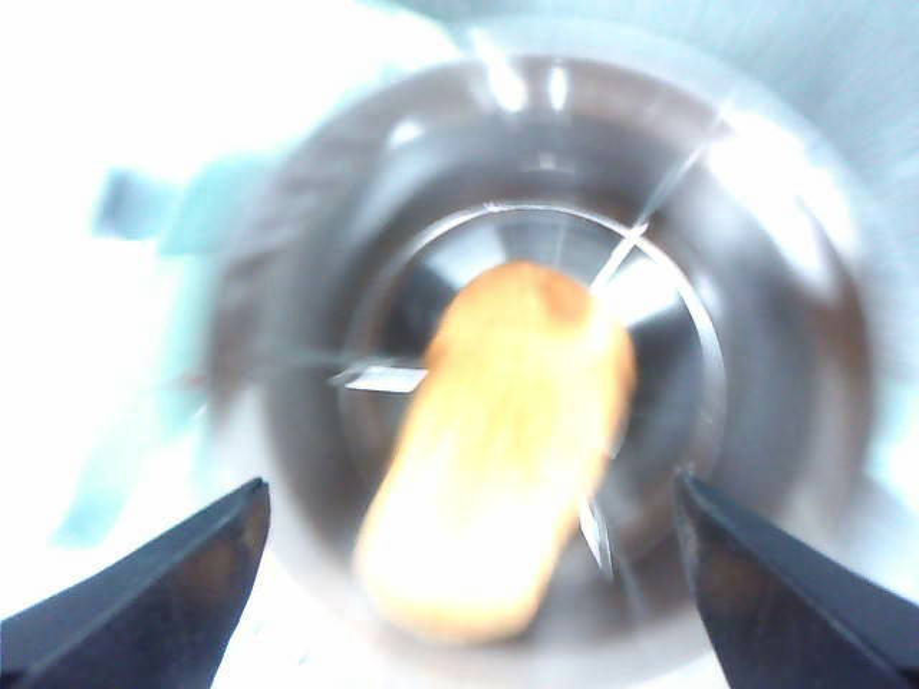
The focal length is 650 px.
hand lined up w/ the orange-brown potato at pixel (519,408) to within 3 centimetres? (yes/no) yes
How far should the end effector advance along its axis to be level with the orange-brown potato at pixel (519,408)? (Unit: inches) about 1.7 inches
